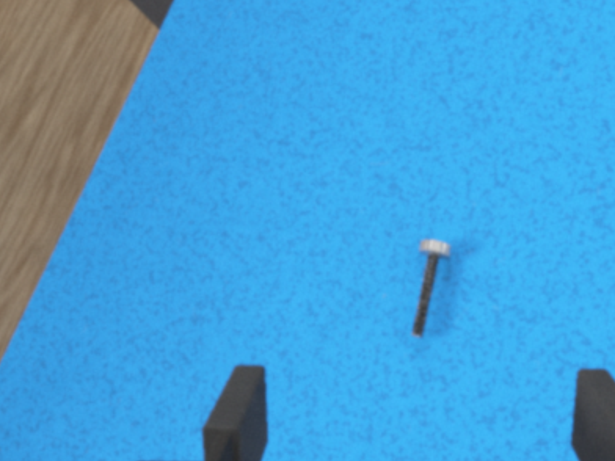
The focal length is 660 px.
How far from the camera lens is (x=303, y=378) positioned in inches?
12.12

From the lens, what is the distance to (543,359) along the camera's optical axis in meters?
0.267

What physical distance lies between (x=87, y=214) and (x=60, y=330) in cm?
6.7

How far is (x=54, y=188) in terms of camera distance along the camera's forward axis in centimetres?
75.0

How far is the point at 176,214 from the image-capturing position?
36.7 centimetres

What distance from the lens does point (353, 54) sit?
355mm

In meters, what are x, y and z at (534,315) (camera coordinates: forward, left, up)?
(0.274, -0.097, -0.037)

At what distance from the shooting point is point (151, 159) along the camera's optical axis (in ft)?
1.269

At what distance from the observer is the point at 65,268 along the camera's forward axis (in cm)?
38.6

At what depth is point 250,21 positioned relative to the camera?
391mm

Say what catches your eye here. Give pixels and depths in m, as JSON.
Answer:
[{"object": "bolt", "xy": [429, 281], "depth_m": 0.289}]

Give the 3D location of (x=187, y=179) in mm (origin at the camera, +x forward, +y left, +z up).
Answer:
(372, 64, 27)
